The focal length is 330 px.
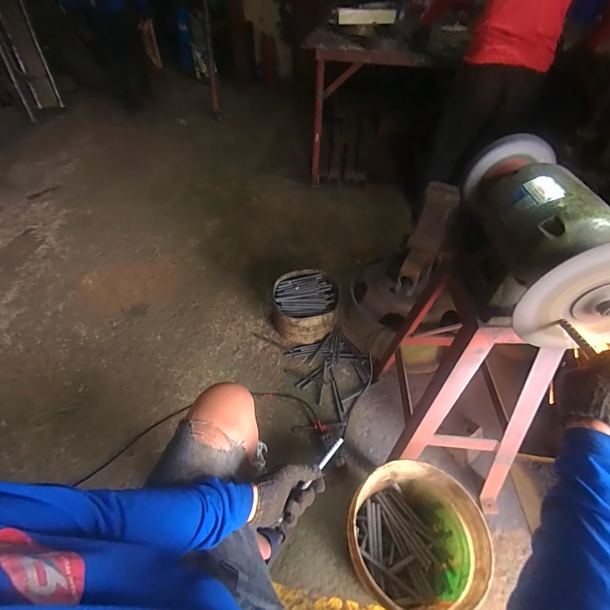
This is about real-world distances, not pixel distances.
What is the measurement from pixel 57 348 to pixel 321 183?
7.260 feet

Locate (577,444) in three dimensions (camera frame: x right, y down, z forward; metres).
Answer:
(0.289, 0.147, 0.345)

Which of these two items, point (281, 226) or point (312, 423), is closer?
point (312, 423)

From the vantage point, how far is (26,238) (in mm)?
1887

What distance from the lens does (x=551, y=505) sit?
1.035 feet

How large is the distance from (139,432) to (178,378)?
0.779 feet

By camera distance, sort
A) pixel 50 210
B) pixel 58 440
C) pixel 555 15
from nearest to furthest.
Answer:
1. pixel 58 440
2. pixel 555 15
3. pixel 50 210

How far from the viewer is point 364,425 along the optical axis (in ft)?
3.884

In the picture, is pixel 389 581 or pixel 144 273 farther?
pixel 144 273

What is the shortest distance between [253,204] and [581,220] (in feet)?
6.149

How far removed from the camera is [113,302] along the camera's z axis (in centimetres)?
160.1

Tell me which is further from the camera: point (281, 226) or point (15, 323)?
point (281, 226)

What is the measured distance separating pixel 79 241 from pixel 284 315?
4.345 ft

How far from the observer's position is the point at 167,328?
4.891 feet

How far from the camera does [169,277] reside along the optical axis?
67.74 inches

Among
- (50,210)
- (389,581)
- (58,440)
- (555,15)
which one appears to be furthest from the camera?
(50,210)

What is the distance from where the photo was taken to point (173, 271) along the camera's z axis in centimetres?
174.0

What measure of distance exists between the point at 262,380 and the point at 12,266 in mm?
1580

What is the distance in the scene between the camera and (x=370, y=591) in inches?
26.18

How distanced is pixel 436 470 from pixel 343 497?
369 mm

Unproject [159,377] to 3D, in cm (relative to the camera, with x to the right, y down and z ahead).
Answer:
(-58.9, 29.4, 132.0)

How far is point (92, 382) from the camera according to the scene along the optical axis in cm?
131.7

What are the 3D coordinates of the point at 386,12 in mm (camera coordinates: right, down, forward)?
(511, -1831, 2036)
